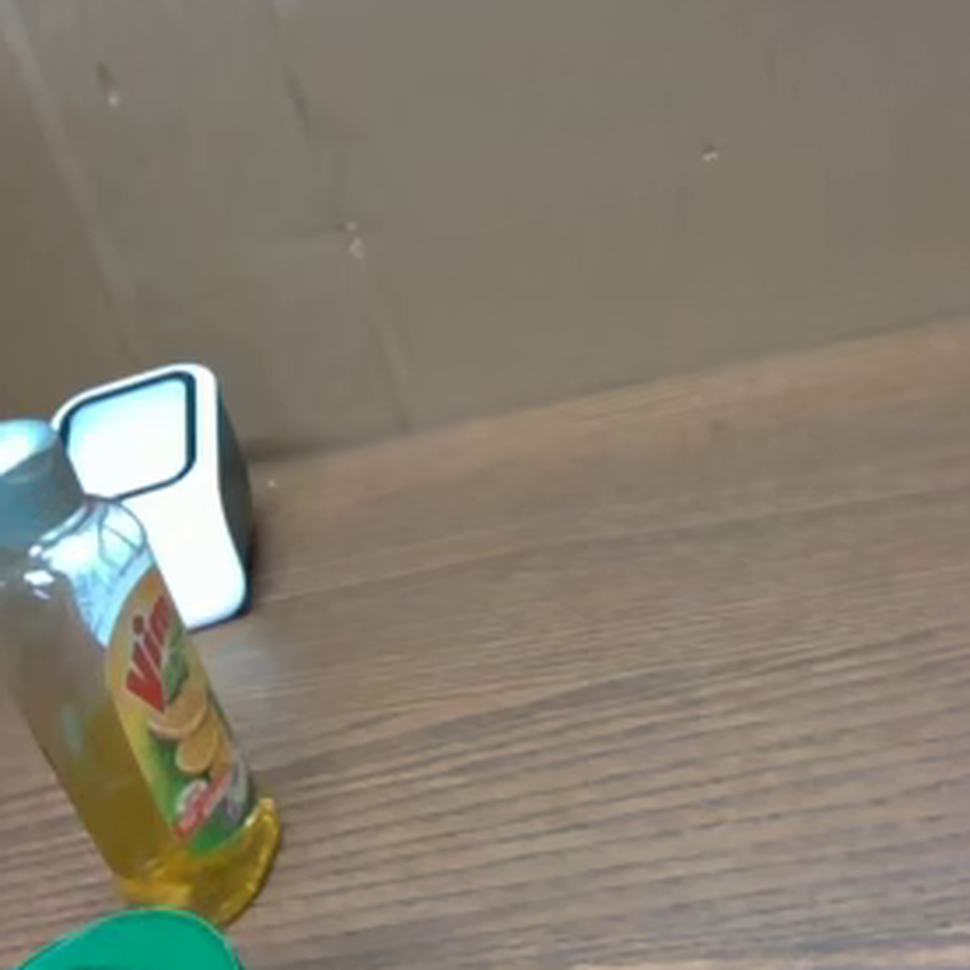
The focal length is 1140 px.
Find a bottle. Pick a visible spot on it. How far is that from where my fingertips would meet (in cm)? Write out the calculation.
Where the fingertips would meet: at (463, 860), depth ≈ 9.5 cm
Bottle: at (92, 642), depth ≈ 31.5 cm
Ahead = object depth − fingertip depth = 31.5 − 9.5 = 22.0 cm
Right of the fingertips ≈ -10.3 cm
Down from the fingertips ≈ 2.1 cm
Distance = √(ahead² + right² + down²) = √(22.0² + (-10.3)² + 2.1²) = 24.4 cm
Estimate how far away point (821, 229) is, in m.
0.580
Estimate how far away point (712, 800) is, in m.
0.343
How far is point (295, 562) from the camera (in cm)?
55.5
